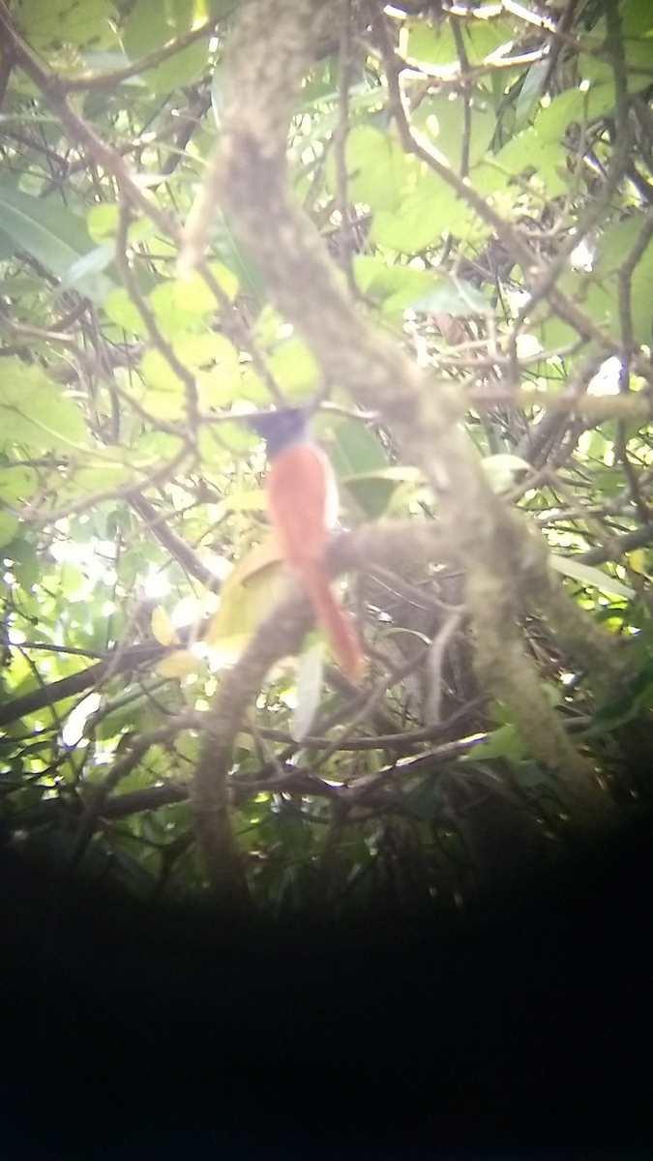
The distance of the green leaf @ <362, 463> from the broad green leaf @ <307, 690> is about 0.166m.
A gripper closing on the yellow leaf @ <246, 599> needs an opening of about 0.037m.
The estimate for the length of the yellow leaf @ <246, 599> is 0.091m.
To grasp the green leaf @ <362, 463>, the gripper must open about 0.036m.
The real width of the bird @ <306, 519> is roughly 0.043m.
